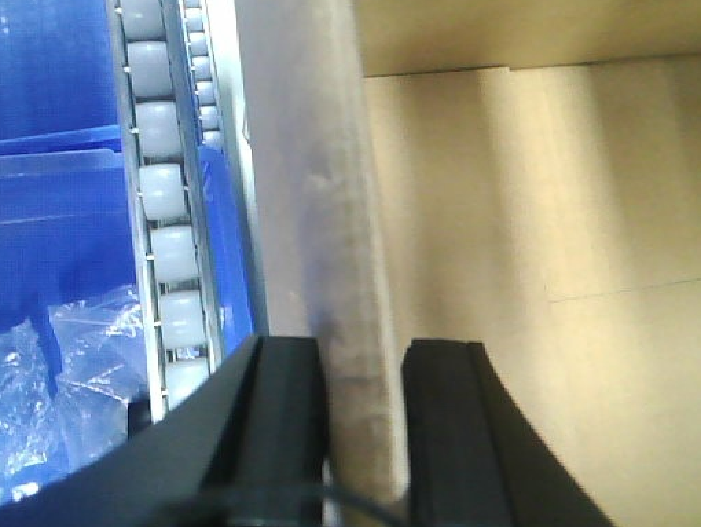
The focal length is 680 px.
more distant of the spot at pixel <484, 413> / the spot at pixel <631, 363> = The spot at pixel <631, 363>.
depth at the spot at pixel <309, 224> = 10.0 cm.
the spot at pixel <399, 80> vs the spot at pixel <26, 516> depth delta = 29.3 cm.
